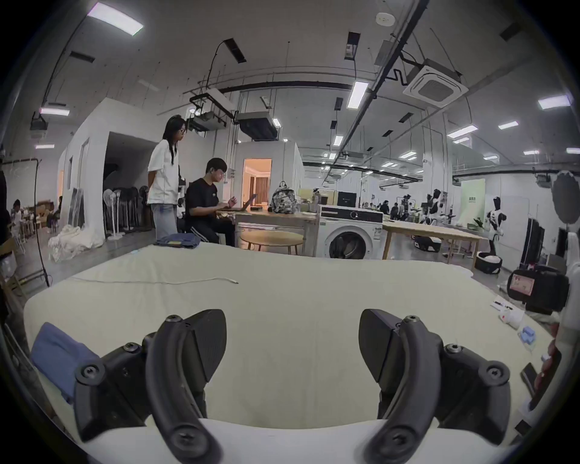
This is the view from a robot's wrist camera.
the spot at <373, 102> depth: 4.976 m
sensor-to-spot at <418, 213> distance: 5.314 m
far object the spot at <165, 275> vs the spot at <284, 367>: The spot at <165, 275>
